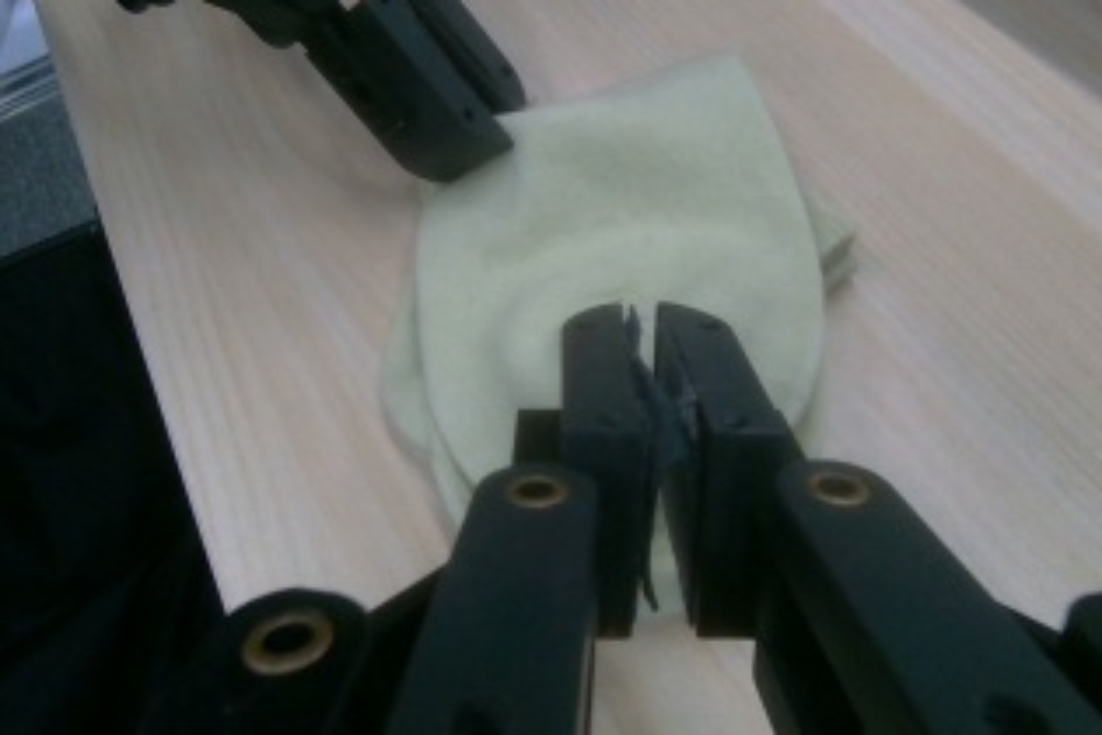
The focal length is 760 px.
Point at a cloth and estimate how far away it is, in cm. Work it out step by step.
Location: (638, 208)
Opposite edges: (392, 339), (841, 217)
Apparent size = sqrt((841 - 392)^2 + (339 - 217)^2) = 465 px
True size ≈ 10.1 cm
Distance from the camera = focal length * true size / apparent size = 760 * 10.1 / 465 = 16.5 cm
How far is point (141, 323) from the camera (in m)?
0.175
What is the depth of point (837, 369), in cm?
15.3
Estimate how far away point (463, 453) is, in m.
0.141
